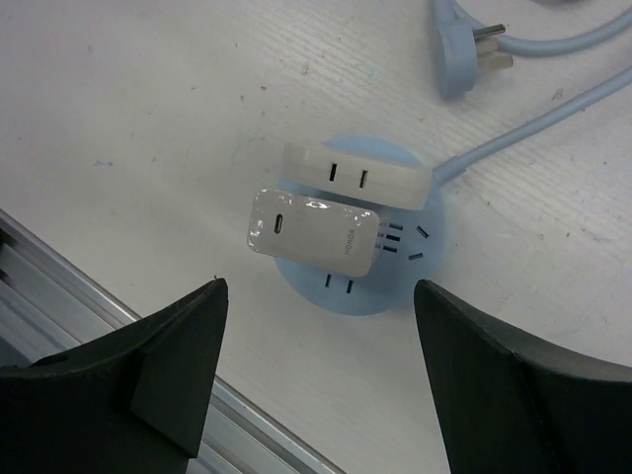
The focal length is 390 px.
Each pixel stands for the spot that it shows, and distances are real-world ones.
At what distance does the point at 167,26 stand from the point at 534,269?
10.96 inches

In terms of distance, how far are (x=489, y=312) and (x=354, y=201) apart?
4.78 inches

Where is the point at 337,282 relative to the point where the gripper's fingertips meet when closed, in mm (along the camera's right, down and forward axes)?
(9, 4, 68)

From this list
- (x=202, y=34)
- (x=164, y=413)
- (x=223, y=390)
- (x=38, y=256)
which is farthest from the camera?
(x=38, y=256)

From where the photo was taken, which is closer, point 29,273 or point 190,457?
point 190,457

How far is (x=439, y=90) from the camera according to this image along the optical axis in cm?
22.1

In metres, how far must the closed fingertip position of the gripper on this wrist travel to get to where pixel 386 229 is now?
0.073

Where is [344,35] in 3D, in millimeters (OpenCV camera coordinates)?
(12, -124, 231)

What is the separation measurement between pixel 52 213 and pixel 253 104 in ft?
0.598

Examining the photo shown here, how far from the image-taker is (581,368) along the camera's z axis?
6.7cm

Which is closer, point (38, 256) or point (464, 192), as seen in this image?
point (464, 192)

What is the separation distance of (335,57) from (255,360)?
20.4 centimetres

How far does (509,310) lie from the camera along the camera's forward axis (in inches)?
8.93

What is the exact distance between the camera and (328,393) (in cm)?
25.9

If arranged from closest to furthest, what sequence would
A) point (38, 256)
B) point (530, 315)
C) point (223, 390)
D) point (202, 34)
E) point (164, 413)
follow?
point (164, 413)
point (530, 315)
point (202, 34)
point (223, 390)
point (38, 256)

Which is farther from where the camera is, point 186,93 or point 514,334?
point 186,93

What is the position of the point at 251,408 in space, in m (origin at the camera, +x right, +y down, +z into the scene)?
(-0.051, 0.116, 0.273)

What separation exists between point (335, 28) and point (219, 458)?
0.303m

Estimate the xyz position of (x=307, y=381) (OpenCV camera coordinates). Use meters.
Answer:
(-0.011, 0.093, 0.262)

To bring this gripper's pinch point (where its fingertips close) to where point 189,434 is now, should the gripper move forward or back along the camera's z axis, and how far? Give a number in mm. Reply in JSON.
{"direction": "back", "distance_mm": 41}

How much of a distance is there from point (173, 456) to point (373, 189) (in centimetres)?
11.0

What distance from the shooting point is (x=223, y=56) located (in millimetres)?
250

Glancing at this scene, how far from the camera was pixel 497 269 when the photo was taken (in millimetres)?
226

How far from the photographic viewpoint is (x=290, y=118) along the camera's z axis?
24.4 cm

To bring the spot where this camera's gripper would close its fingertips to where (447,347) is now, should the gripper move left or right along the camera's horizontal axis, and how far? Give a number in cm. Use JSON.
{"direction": "right", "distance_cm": 3.7}

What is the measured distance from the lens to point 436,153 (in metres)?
0.226

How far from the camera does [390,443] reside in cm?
25.3
